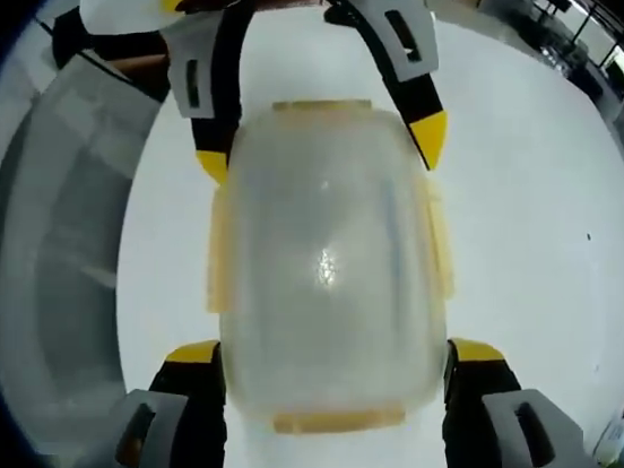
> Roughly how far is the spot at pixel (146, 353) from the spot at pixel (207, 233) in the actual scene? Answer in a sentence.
They're about 13.3 cm apart.
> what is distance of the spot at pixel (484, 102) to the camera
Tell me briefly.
22.5 cm or so.
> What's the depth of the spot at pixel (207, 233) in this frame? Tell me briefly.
Depth: 19.1 cm.
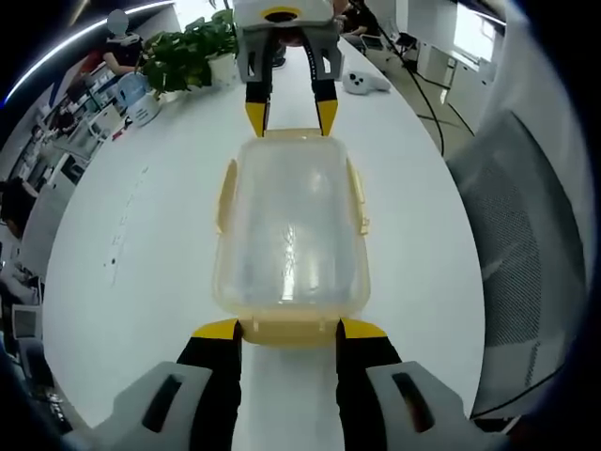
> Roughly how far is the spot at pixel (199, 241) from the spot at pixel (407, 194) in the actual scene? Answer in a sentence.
They're about 29.2 cm apart.
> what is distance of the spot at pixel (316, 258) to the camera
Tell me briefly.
19.0 cm or so.
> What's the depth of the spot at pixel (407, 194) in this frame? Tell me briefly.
Depth: 24.7 cm.
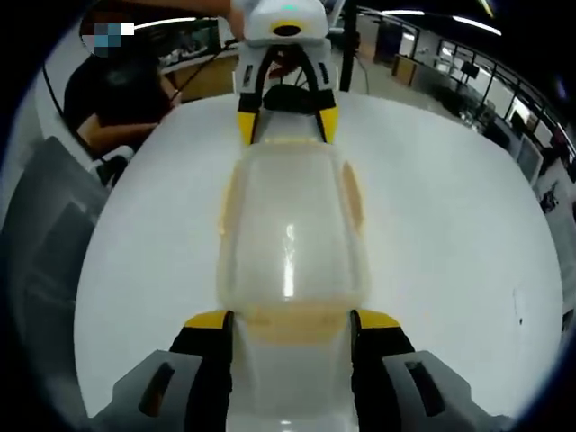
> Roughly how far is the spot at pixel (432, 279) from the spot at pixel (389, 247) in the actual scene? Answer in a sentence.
They're about 5.3 cm apart.
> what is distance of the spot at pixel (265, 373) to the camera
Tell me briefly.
9.8 cm or so.
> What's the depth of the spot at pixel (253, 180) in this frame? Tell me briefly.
Depth: 18.7 cm.
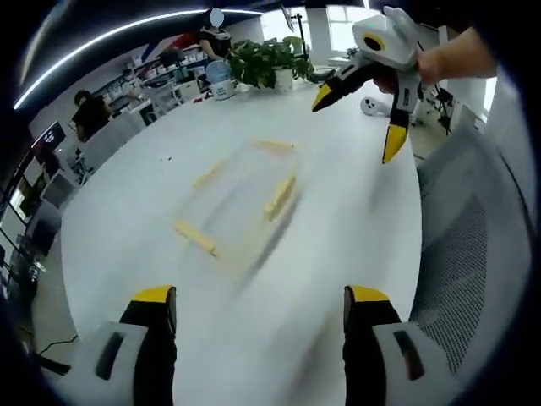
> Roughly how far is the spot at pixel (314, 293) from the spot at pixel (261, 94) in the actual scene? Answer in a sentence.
They're about 80.9 cm apart.
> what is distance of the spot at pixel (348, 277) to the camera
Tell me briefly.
18.6 cm or so.
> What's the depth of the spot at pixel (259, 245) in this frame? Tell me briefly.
Depth: 23.5 cm.
